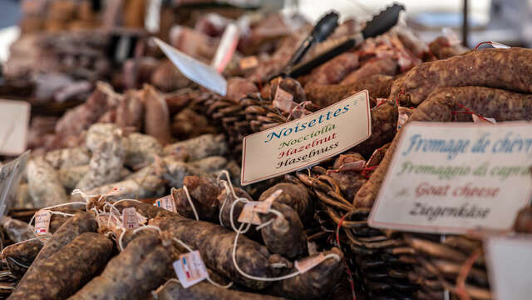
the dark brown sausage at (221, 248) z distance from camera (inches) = 26
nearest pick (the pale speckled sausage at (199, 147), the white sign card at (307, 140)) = white sign card
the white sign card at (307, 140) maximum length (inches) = 6
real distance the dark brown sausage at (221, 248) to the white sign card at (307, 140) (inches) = 7
